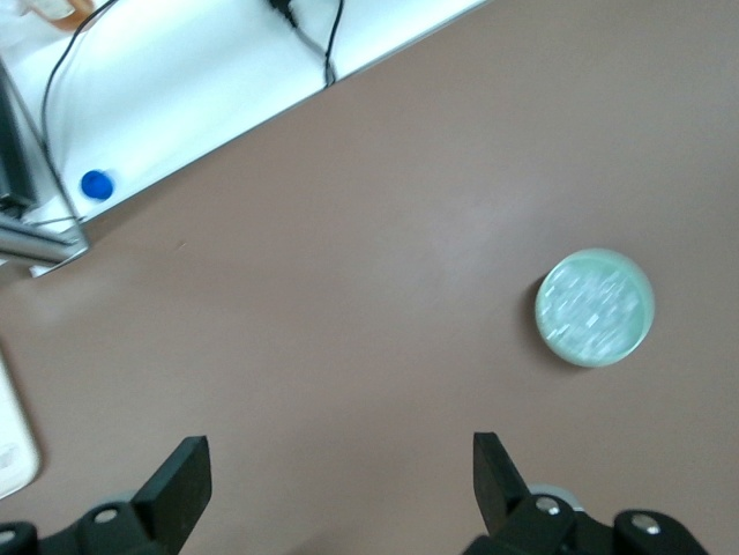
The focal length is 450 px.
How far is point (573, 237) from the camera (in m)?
0.60
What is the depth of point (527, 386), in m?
0.58
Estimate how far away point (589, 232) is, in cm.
60.0
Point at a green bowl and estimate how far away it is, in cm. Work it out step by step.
Position in the image: (596, 297)
Opposite edges: (553, 350), (637, 266)
Apparent size = sqrt((637 - 553)^2 + (350 - 266)^2) = 119 px
Real size: about 14.4 cm
Depth = focal length * real size / apparent size = 450 * 14.4 / 119 = 54.5 cm
